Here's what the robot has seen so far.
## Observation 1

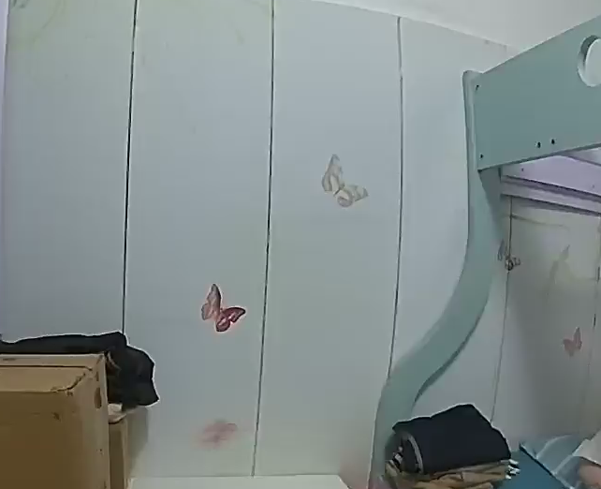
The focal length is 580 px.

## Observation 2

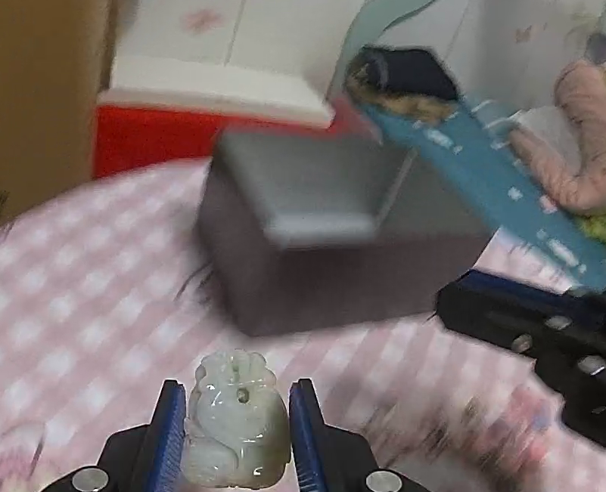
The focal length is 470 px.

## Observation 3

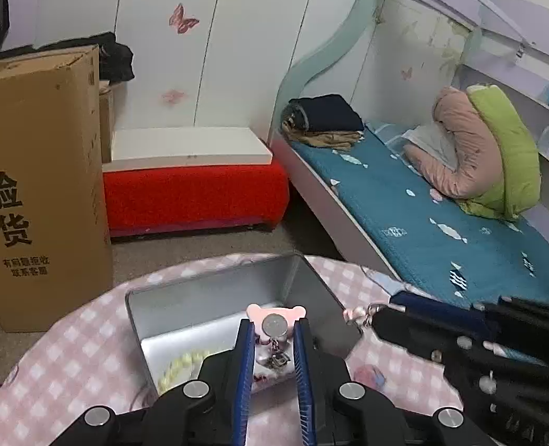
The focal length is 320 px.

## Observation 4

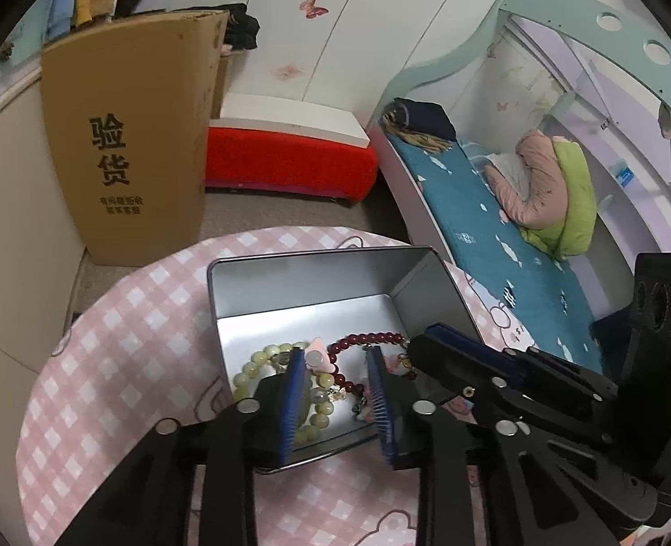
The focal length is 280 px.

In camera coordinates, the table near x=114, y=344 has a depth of 13 centimetres.
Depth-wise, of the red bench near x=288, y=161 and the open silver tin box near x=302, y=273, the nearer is the open silver tin box.
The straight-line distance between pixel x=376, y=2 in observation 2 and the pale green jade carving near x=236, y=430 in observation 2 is 162 centimetres.
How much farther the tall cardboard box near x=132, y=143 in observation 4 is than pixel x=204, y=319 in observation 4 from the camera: 32 centimetres.
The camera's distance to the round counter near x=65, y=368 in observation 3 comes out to 20 centimetres.
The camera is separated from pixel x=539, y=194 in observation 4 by 103 centimetres.
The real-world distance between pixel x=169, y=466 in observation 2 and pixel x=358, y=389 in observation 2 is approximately 15 centimetres.
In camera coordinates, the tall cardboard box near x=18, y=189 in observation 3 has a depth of 59 centimetres.
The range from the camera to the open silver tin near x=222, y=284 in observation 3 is 25 centimetres.
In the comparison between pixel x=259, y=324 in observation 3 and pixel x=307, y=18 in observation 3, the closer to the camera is pixel x=259, y=324 in observation 3.
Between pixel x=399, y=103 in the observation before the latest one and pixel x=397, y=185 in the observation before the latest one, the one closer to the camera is pixel x=397, y=185 in the observation before the latest one.
